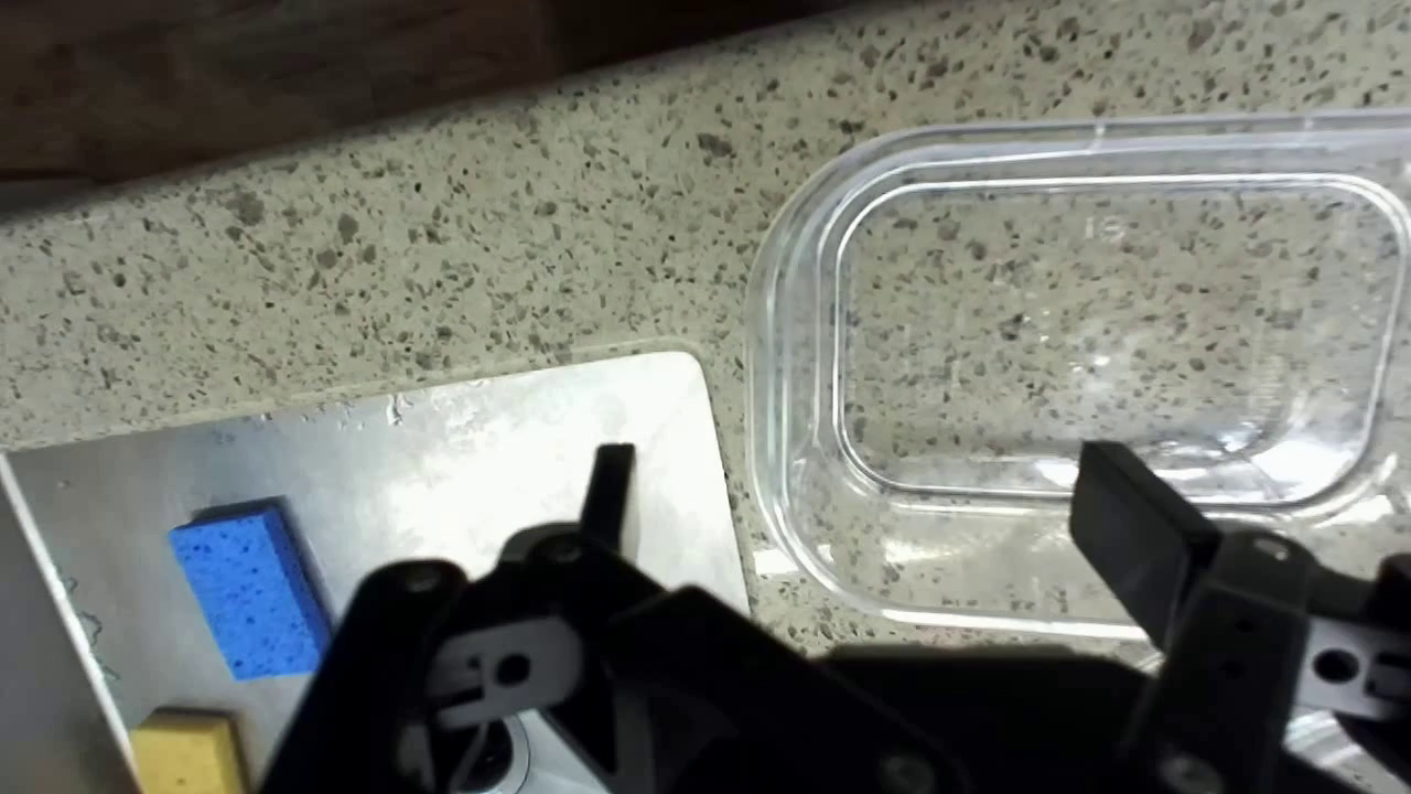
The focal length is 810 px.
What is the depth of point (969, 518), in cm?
26.8
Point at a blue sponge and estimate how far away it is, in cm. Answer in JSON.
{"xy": [237, 555], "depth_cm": 51.8}
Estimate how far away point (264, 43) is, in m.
1.159
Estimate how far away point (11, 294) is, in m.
0.315
